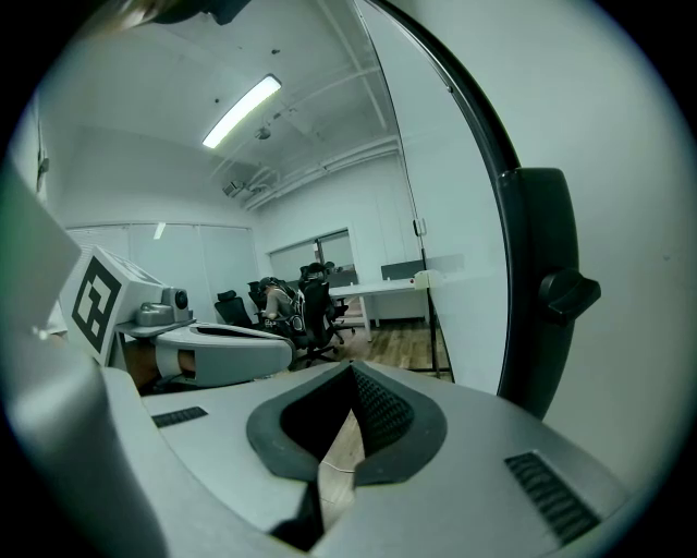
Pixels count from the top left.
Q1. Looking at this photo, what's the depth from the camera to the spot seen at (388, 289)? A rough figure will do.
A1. ~7 ft.

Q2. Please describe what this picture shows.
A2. A fisheye view from a grey gripper shows an office with a large white board on the right, a second gripper device with a square black-and-white marker on the left, and a person seated among office chairs in the background.

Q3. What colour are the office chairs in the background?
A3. Black.

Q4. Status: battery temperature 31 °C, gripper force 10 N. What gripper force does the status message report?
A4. The reported gripper force is 10 N.

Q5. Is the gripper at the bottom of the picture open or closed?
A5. It appears partly open.

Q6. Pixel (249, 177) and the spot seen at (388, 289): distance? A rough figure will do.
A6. ~12 ft.

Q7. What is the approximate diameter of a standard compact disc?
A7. About 12 centimetres.

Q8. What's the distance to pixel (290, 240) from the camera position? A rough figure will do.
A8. ~11 ft.

